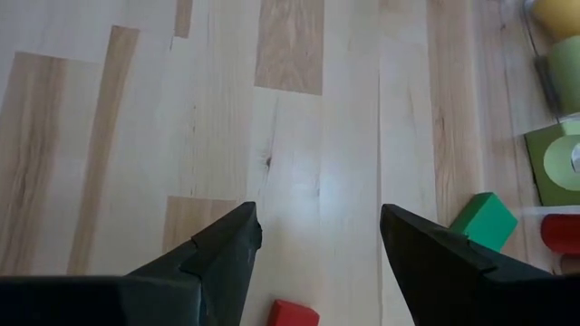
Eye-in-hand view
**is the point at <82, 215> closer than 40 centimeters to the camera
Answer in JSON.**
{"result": true}

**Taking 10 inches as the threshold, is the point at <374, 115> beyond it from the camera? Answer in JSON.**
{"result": false}

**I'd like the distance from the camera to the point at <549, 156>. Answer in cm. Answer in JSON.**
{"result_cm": 22.4}

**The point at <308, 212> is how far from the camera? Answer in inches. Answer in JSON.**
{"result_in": 7.2}

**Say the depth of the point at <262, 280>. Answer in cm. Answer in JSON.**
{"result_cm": 16.9}

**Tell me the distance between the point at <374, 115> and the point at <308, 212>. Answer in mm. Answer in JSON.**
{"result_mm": 83}

